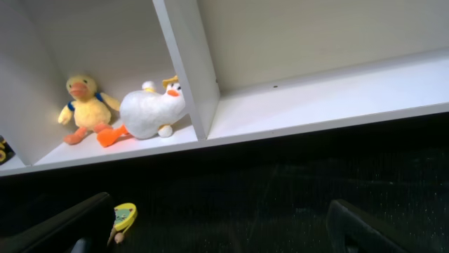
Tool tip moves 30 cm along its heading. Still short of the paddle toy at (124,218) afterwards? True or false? false
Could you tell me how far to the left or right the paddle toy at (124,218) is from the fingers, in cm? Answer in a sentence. The TCP must translate sideways to align with the paddle toy at (124,218), by 14.8 cm to the left.
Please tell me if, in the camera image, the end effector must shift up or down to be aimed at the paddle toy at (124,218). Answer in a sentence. Judging by the wrist camera, the tool tip reaches alignment with the paddle toy at (124,218) by moving down.
